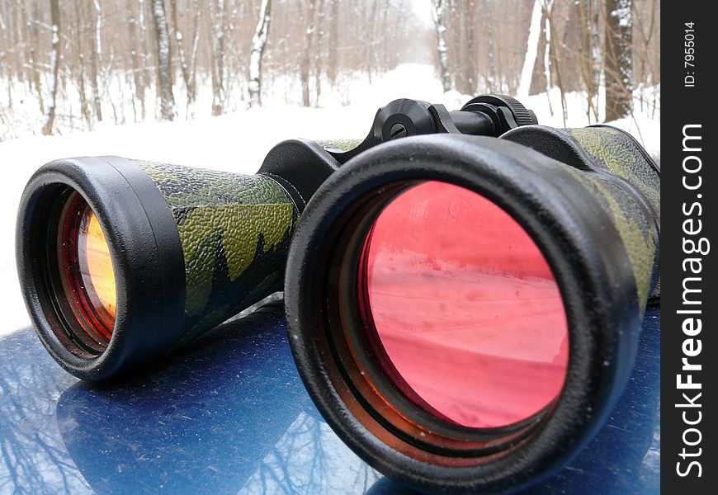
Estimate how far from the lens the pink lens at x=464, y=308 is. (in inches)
6.2 in.

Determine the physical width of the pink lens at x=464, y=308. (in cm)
4.8 cm.

